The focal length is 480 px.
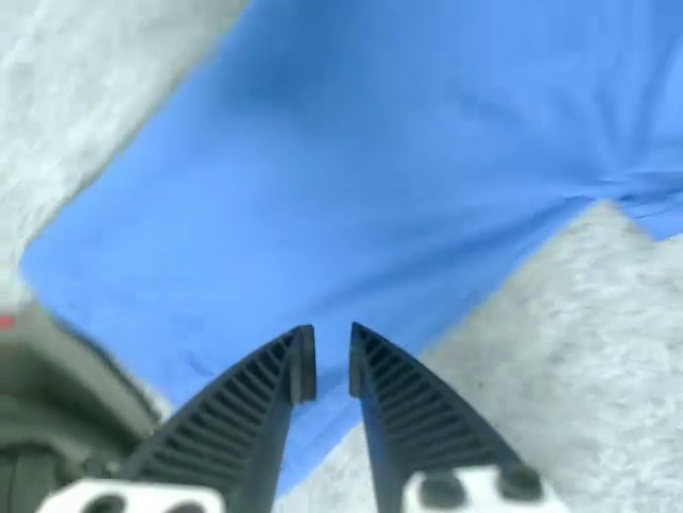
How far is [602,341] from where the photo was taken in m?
0.215

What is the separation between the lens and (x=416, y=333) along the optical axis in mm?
218

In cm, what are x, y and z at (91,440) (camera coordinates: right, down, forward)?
(-11.2, 8.2, 21.7)

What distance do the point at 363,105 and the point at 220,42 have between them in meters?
0.060

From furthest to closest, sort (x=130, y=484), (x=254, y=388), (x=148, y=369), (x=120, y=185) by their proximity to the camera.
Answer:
(x=148, y=369) → (x=120, y=185) → (x=254, y=388) → (x=130, y=484)

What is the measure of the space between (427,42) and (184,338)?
6.43 inches

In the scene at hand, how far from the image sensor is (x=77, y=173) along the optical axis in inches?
8.01

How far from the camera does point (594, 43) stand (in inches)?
7.06

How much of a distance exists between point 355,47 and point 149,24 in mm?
79

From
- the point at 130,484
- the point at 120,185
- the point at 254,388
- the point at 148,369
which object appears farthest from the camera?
the point at 148,369

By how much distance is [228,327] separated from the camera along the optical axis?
22.1 cm

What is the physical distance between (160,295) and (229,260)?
0.037 m

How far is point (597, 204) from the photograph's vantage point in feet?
0.648

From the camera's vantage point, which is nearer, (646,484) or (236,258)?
(236,258)

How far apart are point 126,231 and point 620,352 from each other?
225 mm

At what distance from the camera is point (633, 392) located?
0.729ft

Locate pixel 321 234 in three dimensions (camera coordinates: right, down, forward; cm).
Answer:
(-0.8, -1.0, 20.6)

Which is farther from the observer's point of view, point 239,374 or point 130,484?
point 239,374

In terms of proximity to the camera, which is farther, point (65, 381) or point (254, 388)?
point (65, 381)

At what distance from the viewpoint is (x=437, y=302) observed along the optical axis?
0.213 meters

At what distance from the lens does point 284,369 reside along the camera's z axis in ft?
0.367

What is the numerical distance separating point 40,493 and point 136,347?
0.222ft

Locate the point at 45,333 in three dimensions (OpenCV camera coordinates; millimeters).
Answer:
(-135, 35, 222)
